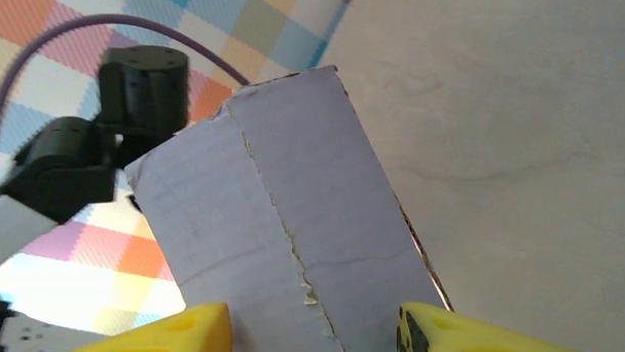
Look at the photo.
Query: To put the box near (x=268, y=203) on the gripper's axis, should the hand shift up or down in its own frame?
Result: Up
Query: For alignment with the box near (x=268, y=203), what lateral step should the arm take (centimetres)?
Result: Left 1.1 centimetres
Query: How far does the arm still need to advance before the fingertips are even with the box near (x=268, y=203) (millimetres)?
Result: 18 millimetres
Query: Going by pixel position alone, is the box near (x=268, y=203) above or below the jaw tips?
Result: Above
